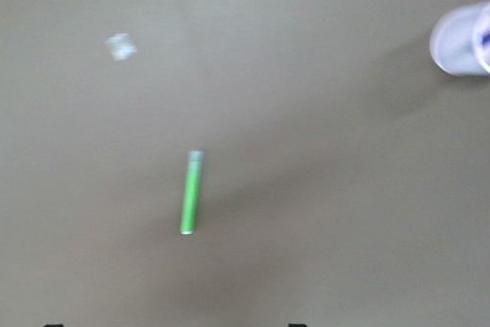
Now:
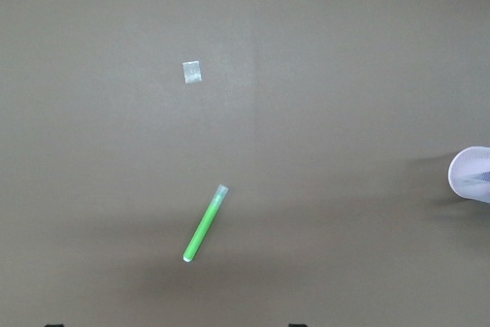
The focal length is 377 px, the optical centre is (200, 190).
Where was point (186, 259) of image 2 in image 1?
[185, 232]
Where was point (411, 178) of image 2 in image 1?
[392, 73]
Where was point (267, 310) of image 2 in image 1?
[282, 255]
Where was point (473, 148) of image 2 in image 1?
[452, 14]
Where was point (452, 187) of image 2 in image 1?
[440, 66]
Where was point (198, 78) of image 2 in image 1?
[129, 50]
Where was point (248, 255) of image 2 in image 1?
[245, 209]
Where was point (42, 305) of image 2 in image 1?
[75, 311]
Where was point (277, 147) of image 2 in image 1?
[236, 92]
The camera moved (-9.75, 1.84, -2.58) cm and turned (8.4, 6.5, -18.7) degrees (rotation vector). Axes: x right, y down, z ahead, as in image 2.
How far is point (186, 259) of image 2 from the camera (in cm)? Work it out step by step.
In image 1: (185, 232)
Lens distortion: small
With the camera's turn undone = (185, 232) rotated by (-8.4, -6.5, 18.7) degrees = (119, 275)
Parallax in x = 119 - 186 = -67 px
Pixels from centre = 119 - 200 = -81 px
Depth = (focal length * move right - pixels from centre * move ahead) / parallax = (377 * (-9.75) - (-81) * (-2.58)) / (-67) = (-3675.75 - 208.98) / (-67) = -3884.73 / (-67) = 58.0 cm
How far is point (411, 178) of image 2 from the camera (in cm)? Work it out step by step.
In image 1: (392, 73)
Lens distortion: small
With the camera's turn undone = (392, 73) rotated by (-8.4, -6.5, 18.7) degrees = (354, 190)
Parallax in x = 354 - 411 = -57 px
Pixels from centre = 354 - 200 = 154 px
Depth = (focal length * move right - pixels from centre * move ahead) / parallax = (377 * (-9.75) - 154 * (-2.58)) / (-57) = (-3675.75 - (-397.32)) / (-57) = -3278.43 / (-57) = 57.5 cm
